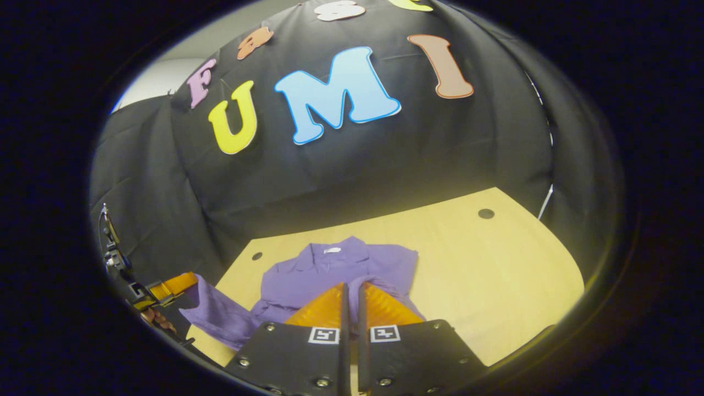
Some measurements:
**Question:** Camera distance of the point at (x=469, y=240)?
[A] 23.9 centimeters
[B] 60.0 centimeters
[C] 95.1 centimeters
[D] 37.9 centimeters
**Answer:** [D]

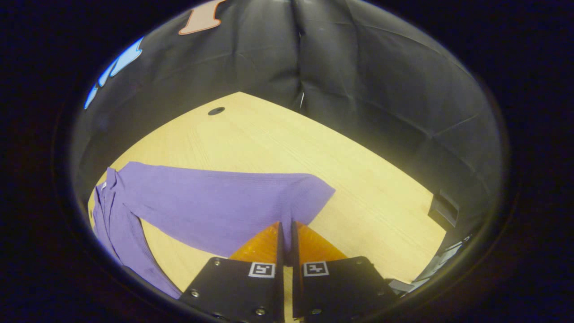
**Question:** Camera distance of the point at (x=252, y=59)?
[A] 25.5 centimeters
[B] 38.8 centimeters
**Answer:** [B]

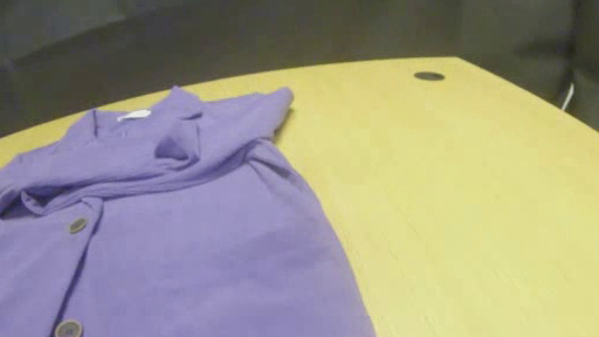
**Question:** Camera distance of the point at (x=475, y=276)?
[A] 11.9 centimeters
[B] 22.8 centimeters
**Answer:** [B]

